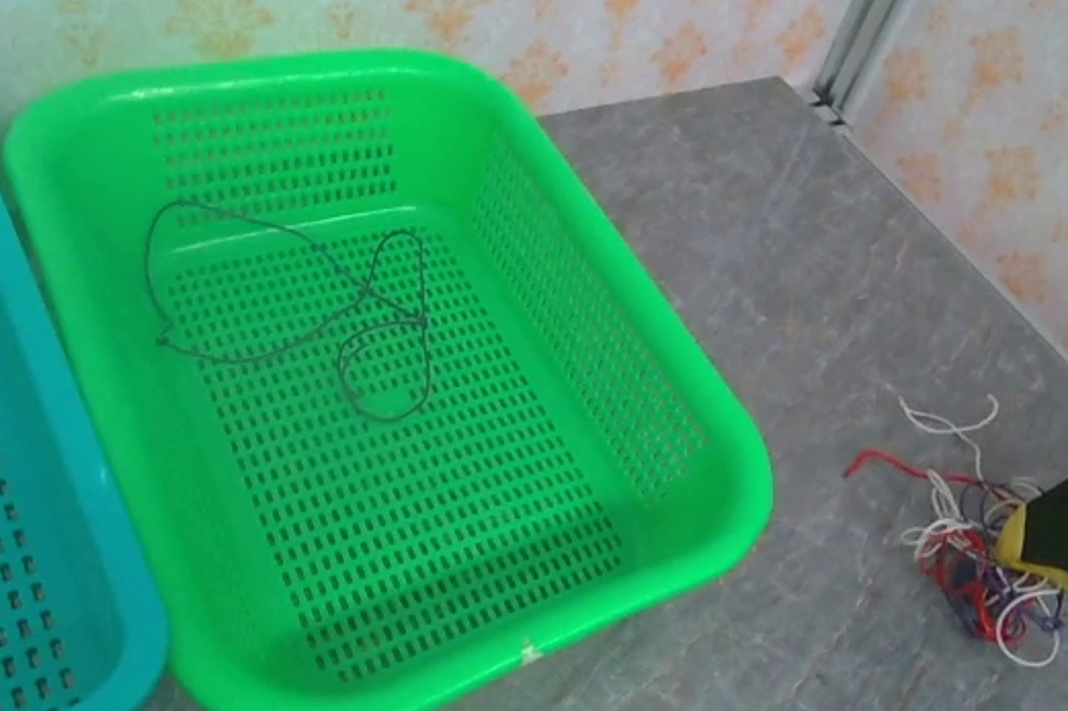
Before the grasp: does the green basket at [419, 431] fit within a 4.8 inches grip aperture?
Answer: no
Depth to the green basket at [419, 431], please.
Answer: roughly 17.8 inches
